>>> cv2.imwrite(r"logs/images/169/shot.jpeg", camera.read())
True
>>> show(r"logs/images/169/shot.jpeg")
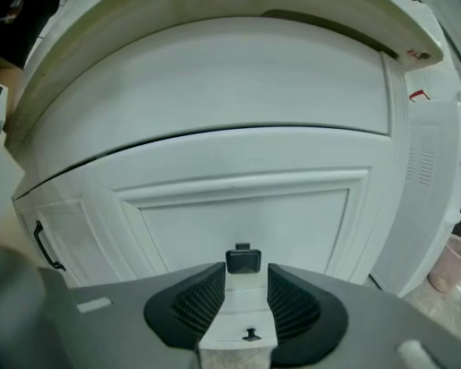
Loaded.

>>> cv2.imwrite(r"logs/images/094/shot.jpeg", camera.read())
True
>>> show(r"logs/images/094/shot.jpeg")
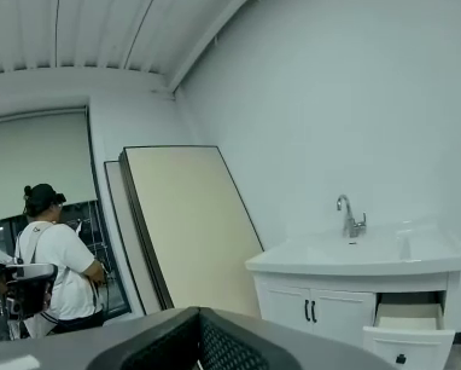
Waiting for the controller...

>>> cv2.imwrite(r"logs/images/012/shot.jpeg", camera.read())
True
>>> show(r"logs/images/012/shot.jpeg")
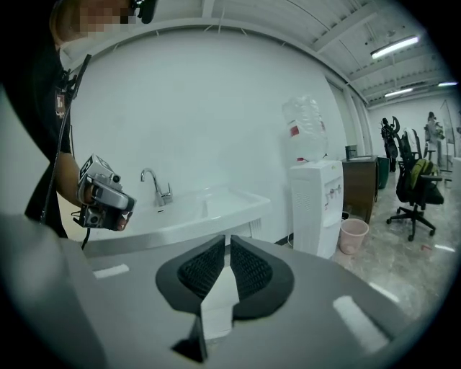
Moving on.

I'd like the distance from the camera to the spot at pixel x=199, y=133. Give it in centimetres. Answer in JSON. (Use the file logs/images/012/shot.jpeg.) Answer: {"value_cm": 76.5}
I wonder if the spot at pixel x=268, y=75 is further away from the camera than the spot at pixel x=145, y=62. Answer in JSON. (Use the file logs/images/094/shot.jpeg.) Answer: {"value": false}
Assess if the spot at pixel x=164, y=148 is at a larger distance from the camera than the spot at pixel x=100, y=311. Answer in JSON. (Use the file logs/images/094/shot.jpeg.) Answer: {"value": true}
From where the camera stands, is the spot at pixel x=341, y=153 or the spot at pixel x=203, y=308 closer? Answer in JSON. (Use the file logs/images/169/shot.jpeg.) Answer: {"value": "spot at pixel x=203, y=308"}
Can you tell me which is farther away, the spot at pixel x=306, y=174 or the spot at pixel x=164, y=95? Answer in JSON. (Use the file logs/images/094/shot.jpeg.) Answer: {"value": "spot at pixel x=164, y=95"}
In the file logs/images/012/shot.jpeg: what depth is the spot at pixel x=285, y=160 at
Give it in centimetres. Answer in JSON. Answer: {"value_cm": 95.7}
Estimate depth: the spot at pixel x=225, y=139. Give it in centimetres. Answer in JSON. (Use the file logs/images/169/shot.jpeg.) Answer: {"value_cm": 12.1}
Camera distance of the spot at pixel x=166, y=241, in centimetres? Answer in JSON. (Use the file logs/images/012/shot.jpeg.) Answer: {"value_cm": 28.1}
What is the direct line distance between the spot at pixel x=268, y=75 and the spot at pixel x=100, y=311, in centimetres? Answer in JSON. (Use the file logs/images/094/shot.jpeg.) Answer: {"value_cm": 206.2}
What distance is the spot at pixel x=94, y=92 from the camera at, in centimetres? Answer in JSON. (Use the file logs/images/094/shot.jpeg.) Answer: {"value_cm": 156.9}
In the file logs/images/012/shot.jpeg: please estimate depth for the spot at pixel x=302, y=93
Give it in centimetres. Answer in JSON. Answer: {"value_cm": 99.8}
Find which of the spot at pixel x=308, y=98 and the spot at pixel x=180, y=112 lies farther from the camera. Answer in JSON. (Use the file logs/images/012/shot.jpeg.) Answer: {"value": "spot at pixel x=180, y=112"}
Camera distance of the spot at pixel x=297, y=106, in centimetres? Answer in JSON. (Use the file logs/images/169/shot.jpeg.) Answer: {"value_cm": 9.6}
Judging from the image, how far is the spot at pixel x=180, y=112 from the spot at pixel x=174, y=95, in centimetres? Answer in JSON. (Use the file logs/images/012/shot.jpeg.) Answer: {"value_cm": 18.2}
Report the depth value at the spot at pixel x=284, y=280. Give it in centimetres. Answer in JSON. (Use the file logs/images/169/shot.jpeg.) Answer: {"value_cm": 6.2}
